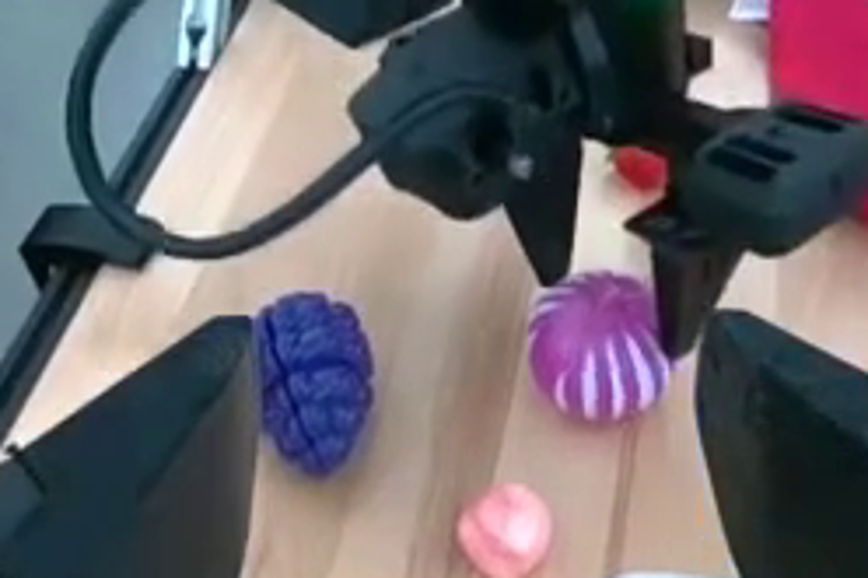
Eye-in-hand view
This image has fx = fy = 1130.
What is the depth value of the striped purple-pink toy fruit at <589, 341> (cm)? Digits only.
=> 38.7
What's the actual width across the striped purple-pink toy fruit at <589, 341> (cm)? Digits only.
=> 4.3
